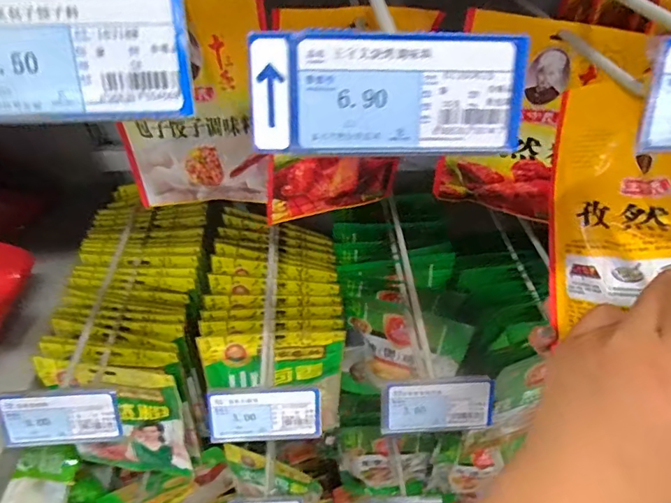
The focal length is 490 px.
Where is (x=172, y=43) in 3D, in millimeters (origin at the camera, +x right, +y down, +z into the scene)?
(-52, -67, 158)

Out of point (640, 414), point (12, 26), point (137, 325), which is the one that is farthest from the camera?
point (137, 325)

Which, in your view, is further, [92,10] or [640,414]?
[640,414]

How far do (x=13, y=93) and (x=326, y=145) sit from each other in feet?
0.340

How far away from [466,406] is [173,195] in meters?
0.293

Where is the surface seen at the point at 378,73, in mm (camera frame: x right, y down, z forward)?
(15, -62, 169)

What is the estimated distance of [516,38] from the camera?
0.556ft

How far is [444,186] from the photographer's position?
42.5 cm

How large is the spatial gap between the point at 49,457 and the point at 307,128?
1.900 ft

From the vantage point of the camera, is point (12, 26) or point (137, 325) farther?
point (137, 325)

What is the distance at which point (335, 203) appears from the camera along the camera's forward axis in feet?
1.401

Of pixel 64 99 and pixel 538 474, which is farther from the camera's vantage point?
pixel 538 474

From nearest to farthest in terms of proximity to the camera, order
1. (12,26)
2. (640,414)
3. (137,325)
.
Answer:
(12,26)
(640,414)
(137,325)

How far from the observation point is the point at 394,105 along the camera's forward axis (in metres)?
0.173

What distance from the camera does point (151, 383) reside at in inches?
16.51

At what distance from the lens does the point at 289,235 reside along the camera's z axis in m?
0.549

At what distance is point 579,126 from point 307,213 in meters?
0.217

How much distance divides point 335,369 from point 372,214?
0.189 meters

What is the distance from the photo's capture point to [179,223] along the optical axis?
55.7cm

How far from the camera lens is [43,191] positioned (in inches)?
24.27

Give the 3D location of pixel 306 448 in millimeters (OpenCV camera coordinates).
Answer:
(-46, 311, 773)

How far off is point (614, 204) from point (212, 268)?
376 mm

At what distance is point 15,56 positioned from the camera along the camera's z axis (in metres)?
0.156
